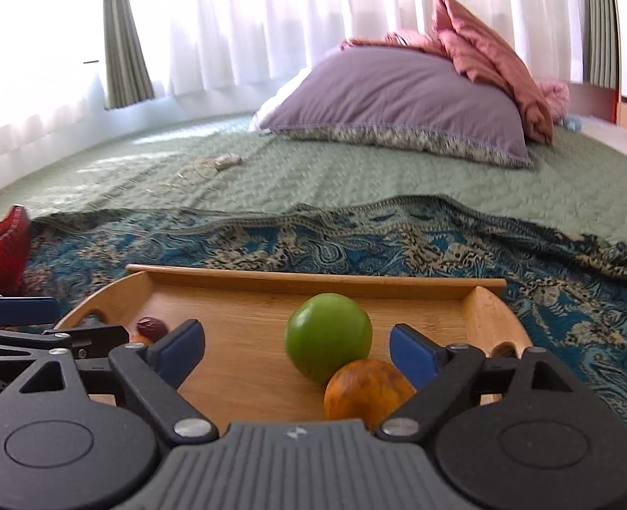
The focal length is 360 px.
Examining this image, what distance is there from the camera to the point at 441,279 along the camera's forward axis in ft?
0.971

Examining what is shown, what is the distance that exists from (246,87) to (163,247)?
1.291 metres

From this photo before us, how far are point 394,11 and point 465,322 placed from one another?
4.491 ft

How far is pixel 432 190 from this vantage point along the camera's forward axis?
54.2 centimetres

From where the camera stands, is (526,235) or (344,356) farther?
(526,235)

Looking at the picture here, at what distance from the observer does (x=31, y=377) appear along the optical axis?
0.063 m

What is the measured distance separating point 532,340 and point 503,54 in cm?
83.3

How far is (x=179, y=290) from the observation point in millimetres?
337

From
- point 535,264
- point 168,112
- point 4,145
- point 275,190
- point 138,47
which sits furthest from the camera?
point 168,112

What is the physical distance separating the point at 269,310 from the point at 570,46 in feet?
5.452

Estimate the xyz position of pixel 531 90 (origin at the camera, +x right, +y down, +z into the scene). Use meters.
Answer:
(0.542, -0.396, 0.689)

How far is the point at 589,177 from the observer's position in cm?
54.7

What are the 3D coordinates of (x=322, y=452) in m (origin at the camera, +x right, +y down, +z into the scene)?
(0.002, 0.033, 0.053)

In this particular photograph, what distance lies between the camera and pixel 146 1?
1.234 meters

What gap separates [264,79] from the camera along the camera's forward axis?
1436 millimetres

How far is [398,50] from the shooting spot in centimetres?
83.1

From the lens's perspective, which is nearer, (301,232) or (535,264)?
(535,264)

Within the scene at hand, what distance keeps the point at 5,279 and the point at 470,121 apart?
84.4 cm

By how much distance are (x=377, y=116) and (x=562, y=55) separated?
112.4 cm

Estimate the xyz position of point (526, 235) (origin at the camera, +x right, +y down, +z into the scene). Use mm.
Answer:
(244, -20, 356)

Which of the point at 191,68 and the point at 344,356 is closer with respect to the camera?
the point at 344,356

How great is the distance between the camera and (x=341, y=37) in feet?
4.222

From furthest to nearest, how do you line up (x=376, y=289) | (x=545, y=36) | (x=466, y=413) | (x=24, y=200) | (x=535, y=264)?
(x=545, y=36)
(x=24, y=200)
(x=535, y=264)
(x=376, y=289)
(x=466, y=413)
